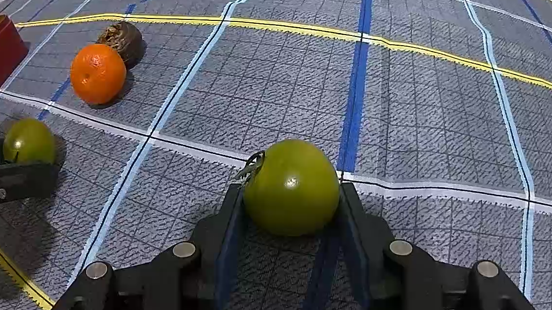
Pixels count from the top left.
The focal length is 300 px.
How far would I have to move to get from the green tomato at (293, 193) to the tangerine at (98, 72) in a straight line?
approx. 13 cm
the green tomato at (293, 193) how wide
approx. 3 cm
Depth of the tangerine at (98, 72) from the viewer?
approx. 15 cm
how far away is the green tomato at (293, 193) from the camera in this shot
approx. 10 cm
